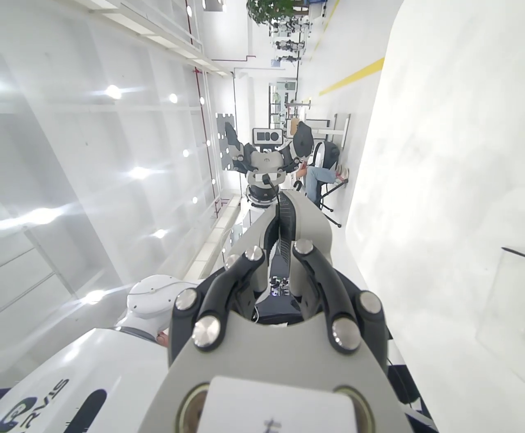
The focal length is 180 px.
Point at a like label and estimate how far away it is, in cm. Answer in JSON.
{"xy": [278, 403], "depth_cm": 4.4}
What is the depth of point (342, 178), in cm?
250.2
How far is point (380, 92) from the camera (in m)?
0.436
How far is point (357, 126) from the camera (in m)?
2.156
